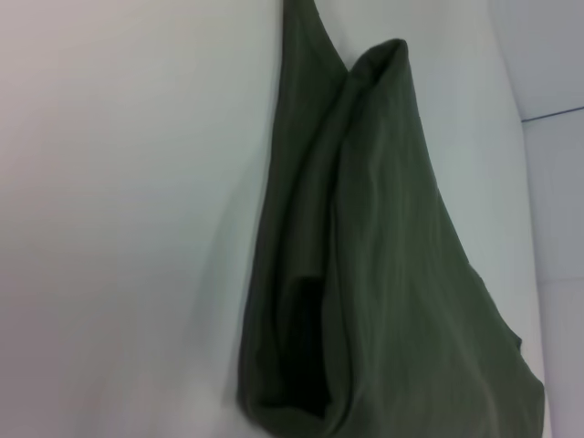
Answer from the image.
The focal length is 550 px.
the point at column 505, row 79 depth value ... 106.4 cm
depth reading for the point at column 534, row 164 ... 116.0 cm
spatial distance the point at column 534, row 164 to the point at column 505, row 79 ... 20.3 cm
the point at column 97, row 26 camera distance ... 15.7 cm
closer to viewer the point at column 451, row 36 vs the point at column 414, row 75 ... the point at column 414, row 75
